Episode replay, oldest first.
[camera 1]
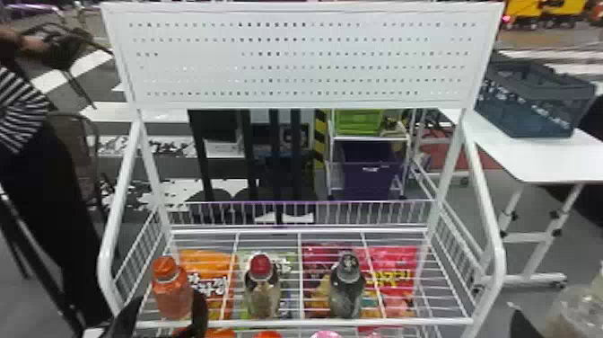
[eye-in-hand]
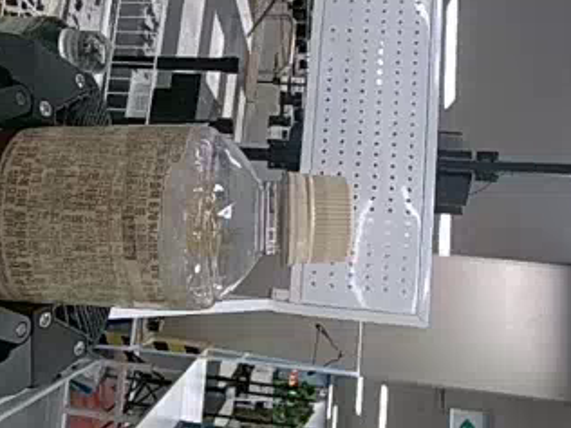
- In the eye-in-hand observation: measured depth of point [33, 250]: 10.0 cm
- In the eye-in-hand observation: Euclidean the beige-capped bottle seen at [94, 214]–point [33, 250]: 2.0 cm
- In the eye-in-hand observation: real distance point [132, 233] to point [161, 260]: 1.0 cm
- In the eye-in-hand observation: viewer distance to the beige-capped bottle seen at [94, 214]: 10.0 cm
